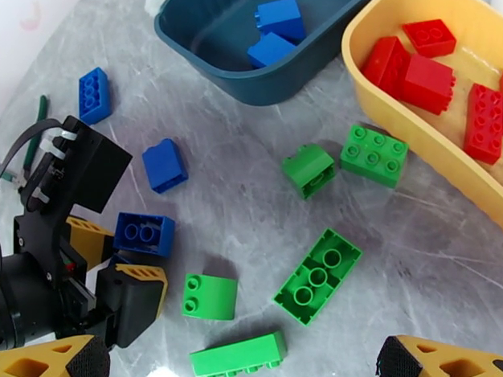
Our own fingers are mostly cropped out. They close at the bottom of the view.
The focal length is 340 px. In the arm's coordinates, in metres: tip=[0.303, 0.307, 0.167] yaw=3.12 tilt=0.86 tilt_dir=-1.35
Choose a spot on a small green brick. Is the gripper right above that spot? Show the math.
Small green brick: pixel (374, 155)
Where the gripper would land: (302, 329)
Gap right in the picture ~ 0.062 m
Gap up in the picture ~ 0.122 m
Picture right, in the arm's axes = (cos(yaw), sin(yaw)) = (cos(3.12), sin(3.12)) = (-1.000, 0.022)
Picture up, in the arm's axes = (-sin(yaw), cos(yaw)) = (-0.022, -1.000)
Move = gap right * picture right + gap up * picture up = 0.062 * (-1.000, 0.022) + 0.122 * (-0.022, -1.000) = (-0.065, -0.121) m
Target = tip + move = (0.303, 0.307) + (-0.065, -0.121) = (0.238, 0.186) m
Length of the move = sqrt((-0.065)**2 + (-0.121)**2) = 0.137 m
Lined up (within 0.02 m)? 0.137 >= 0.02, so no
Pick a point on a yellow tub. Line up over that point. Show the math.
Yellow tub: pixel (494, 191)
Where the gripper would land: (302, 329)
Gap right in the picture ~ 0.135 m
Gap up in the picture ~ 0.072 m
Picture right, in the arm's axes = (cos(yaw), sin(yaw)) = (cos(3.12), sin(3.12)) = (-1.000, 0.022)
Picture up, in the arm's axes = (-sin(yaw), cos(yaw)) = (-0.022, -1.000)
Move = gap right * picture right + gap up * picture up = 0.135 * (-1.000, 0.022) + 0.072 * (-0.022, -1.000) = (-0.137, -0.069) m
Target = tip + move = (0.303, 0.307) + (-0.137, -0.069) = (0.166, 0.238) m
Length of the move = sqrt((-0.137)**2 + (-0.069)**2) = 0.153 m
Already lined up (within 0.02 m)? 0.153 >= 0.02, so no
